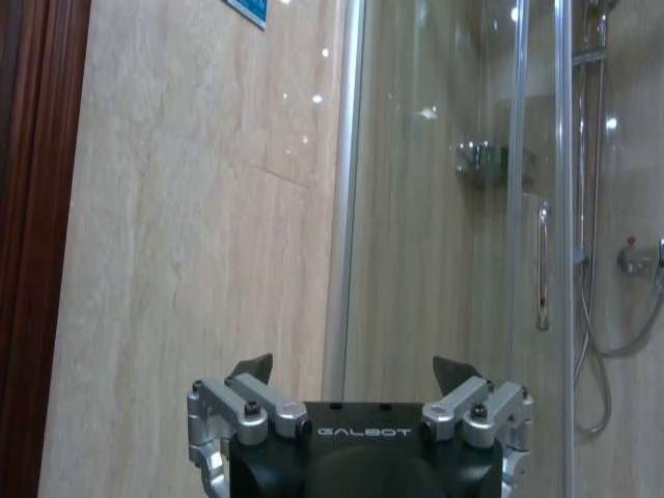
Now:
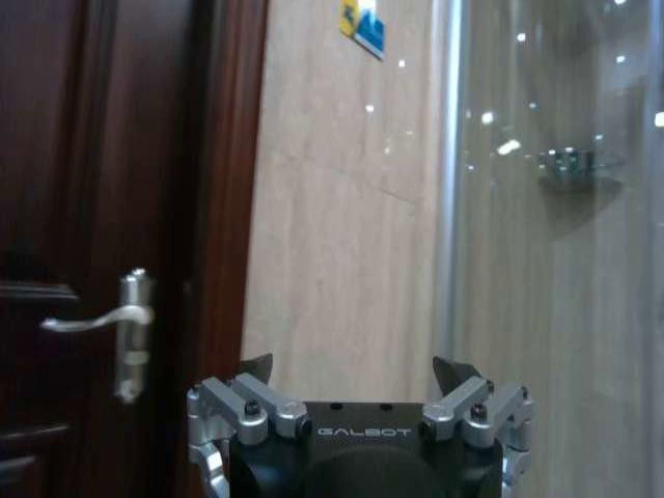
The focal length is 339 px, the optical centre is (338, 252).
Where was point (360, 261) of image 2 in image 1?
[233, 245]
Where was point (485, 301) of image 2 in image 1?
[376, 289]
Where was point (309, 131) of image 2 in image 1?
[164, 97]
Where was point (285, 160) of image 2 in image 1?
[129, 126]
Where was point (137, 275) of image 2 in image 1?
out of view
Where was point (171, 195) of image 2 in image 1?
out of view
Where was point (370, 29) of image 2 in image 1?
out of view
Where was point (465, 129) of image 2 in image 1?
[368, 113]
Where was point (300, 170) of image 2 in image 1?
[150, 140]
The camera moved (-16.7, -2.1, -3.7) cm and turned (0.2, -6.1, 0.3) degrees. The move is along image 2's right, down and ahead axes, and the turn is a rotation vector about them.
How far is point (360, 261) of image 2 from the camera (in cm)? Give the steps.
Same point in image 1: (233, 245)
Lens distortion: small
With the camera's turn undone = (233, 245) rotated by (-0.2, 6.1, -0.3) degrees = (271, 247)
Shift in x = 271 - 360 = -89 px
Pixels from centre = 271 - 338 = -67 px
Depth = (focal length * move right - pixels from centre * move ahead) / shift = (339 * (-16.7) - (-67) * (-3.7)) / (-89) = (-5661.3 - 247.9) / (-89) = -5909.2 / (-89) = 66.4 cm
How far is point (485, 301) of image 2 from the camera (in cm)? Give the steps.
Same point in image 1: (376, 289)
Lens distortion: small, but non-square pixels can throw off triangulation
Depth by eye ≈ 74.9 cm
